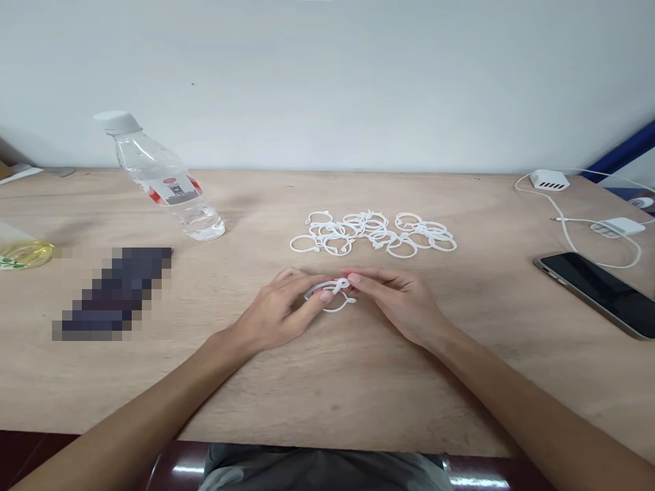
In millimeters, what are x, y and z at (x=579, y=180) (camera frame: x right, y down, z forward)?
(609, -208, 543)

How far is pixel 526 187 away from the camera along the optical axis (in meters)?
0.51

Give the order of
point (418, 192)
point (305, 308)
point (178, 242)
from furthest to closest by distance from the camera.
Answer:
1. point (418, 192)
2. point (178, 242)
3. point (305, 308)

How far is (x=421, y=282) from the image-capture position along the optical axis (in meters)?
0.23

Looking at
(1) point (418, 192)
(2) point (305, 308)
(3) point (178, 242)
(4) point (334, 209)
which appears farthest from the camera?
(1) point (418, 192)

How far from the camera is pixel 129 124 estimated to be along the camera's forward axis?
0.20m

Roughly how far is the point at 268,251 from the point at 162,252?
172mm

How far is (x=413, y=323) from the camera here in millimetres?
204

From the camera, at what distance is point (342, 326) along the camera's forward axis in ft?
0.86

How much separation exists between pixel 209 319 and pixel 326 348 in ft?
0.50

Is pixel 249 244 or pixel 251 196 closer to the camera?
pixel 249 244

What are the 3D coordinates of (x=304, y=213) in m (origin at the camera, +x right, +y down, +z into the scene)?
(-0.046, -0.083, 0.414)

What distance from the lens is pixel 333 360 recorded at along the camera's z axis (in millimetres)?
236

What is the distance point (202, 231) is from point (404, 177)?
48.7 cm

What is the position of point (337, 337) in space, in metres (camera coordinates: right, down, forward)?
(0.011, 0.144, 0.252)

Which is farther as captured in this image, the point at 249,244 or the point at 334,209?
the point at 334,209

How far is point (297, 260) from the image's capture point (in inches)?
13.07

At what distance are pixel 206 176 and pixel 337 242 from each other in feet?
1.42

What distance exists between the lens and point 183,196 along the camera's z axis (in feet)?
0.89

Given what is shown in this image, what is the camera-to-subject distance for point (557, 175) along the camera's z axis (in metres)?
0.51

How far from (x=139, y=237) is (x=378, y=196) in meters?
0.47

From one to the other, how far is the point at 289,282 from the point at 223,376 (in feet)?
0.42

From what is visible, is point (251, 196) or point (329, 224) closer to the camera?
point (329, 224)
